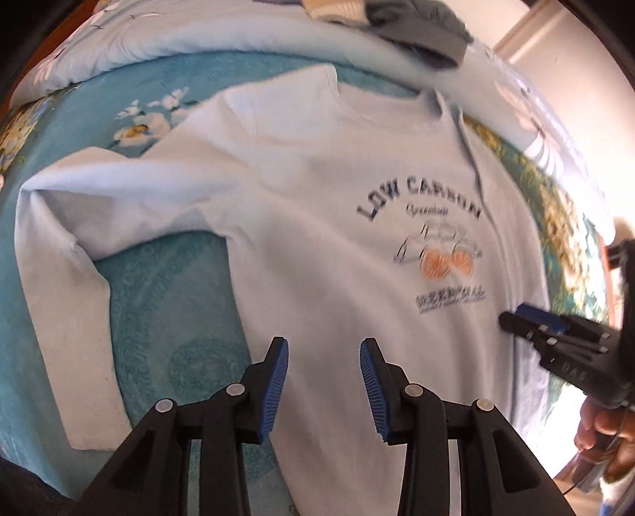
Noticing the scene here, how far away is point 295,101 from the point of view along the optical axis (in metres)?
0.170

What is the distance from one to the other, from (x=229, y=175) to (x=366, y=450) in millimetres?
206

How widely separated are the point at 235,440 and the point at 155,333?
106 mm

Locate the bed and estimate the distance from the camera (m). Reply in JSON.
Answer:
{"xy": [166, 341], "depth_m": 0.125}

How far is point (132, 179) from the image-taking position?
0.112 meters

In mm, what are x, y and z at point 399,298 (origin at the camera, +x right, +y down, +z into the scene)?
(52, 13, 157)

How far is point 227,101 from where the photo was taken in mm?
162

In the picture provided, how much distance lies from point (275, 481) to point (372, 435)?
0.073 m

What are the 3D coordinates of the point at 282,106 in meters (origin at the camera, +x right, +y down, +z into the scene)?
(-0.034, -0.148, 0.170)

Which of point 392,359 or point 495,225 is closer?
point 392,359

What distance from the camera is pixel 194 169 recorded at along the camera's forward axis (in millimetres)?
135

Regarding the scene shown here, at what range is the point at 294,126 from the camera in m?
0.166

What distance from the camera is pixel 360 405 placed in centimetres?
14.0

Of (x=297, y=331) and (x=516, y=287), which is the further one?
(x=516, y=287)

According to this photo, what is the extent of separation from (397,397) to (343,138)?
0.181m

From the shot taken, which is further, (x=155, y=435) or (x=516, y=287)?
(x=516, y=287)

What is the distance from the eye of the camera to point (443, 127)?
203 mm

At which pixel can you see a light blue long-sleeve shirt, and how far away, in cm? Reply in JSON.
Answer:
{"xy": [317, 190], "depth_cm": 16.2}

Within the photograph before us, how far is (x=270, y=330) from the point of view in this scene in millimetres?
135
